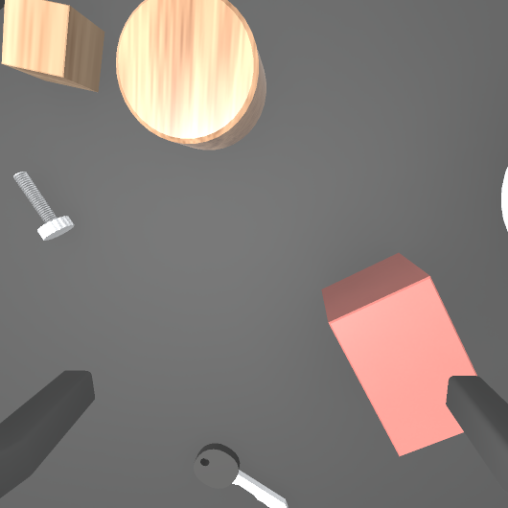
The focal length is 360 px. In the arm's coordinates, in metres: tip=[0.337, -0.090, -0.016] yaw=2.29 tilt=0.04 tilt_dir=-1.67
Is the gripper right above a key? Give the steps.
Key: at (229, 473)
Going straight down, the gripper lands at: (276, 321)
Offset right in the picture ≈ -0.022 m
Offset up in the picture ≈ -0.070 m
Picture right, in the arm's axes = (cos(yaw), sin(yaw)) = (cos(2.29), sin(2.29)) = (-0.659, 0.752)
Picture up, in the arm's axes = (-sin(yaw), cos(yaw)) = (-0.752, -0.659)
Move = offset right × picture right + offset up × picture up = -0.022 × (-0.659, 0.752) + (-0.070) × (-0.752, -0.659) = (0.067, 0.030) m
New position = tip + move = (0.337, -0.090) + (0.067, 0.030) = (0.404, -0.060) m
Distance to move = √(0.067² + 0.030²) = 0.073 m
Lined up (within 0.02 m)? 0.073 ≥ 0.02, so no
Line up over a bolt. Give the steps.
Bolt: at (43, 209)
Going straight down, the gripper lands at: (276, 321)
Offset right in the picture ≈ -0.087 m
Offset up in the picture ≈ 0.047 m
Picture right, in the arm's axes = (cos(yaw), sin(yaw)) = (cos(2.29), sin(2.29)) = (-0.659, 0.752)
Picture up, in the arm's axes = (-sin(yaw), cos(yaw)) = (-0.752, -0.659)
Move = offset right × picture right + offset up × picture up = -0.087 × (-0.659, 0.752) + 0.047 × (-0.752, -0.659) = (0.022, -0.096) m
New position = tip + move = (0.337, -0.090) + (0.022, -0.096) = (0.359, -0.186) m
Distance to move = √(0.022² + (-0.096)²) = 0.098 m
Lined up already (within 0.02 m)? 0.098 ≥ 0.02, so no
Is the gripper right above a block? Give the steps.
Block: at (400, 348)
Going straight down, the gripper lands at: (276, 321)
Offset right in the picture ≈ 0.039 m
Offset up in the picture ≈ 0.005 m (measured in the arm's xy plane; from this camera angle, the point appears below the landing spot)
Picture right, in the arm's axes = (cos(yaw), sin(yaw)) = (cos(2.29), sin(2.29)) = (-0.659, 0.752)
Picture up, in the arm's axes = (-sin(yaw), cos(yaw)) = (-0.752, -0.659)
Move = offset right × picture right + offset up × picture up = 0.039 × (-0.659, 0.752) + 0.005 × (-0.752, -0.659) = (-0.029, 0.026) m
New position = tip + move = (0.337, -0.090) + (-0.029, 0.026) = (0.308, -0.064) m
Distance to move = √((-0.029)² + 0.026²) = 0.039 m
Lined up (within 0.02 m)? 0.039 ≥ 0.02, so no
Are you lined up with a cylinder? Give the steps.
Cylinder: at (191, 68)
Going straight down, the gripper lands at: (276, 321)
Offset right in the picture ≈ -0.021 m
Offset up in the picture ≈ 0.088 m
Picture right, in the arm's axes = (cos(yaw), sin(yaw)) = (cos(2.29), sin(2.29)) = (-0.659, 0.752)
Picture up, in the arm's axes = (-sin(yaw), cos(yaw)) = (-0.752, -0.659)
Move = offset right × picture right + offset up × picture up = -0.021 × (-0.659, 0.752) + 0.088 × (-0.752, -0.659) = (-0.052, -0.074) m
New position = tip + move = (0.337, -0.090) + (-0.052, -0.074) = (0.285, -0.164) m
Distance to move = √((-0.052)² + (-0.074)²) = 0.090 m
Lined up (within 0.02 m)? 0.090 ≥ 0.02, so no
